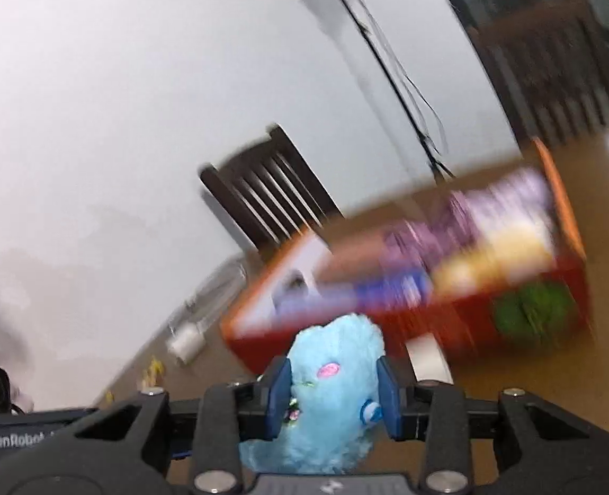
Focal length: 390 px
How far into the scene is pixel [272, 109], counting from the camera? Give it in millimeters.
1308 millimeters
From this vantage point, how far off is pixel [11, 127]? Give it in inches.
24.9 inches
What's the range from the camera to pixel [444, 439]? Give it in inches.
2.6 inches
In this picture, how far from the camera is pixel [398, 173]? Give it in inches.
76.2 inches
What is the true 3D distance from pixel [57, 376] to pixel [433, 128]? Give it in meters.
1.821 meters
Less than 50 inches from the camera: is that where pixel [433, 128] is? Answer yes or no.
no
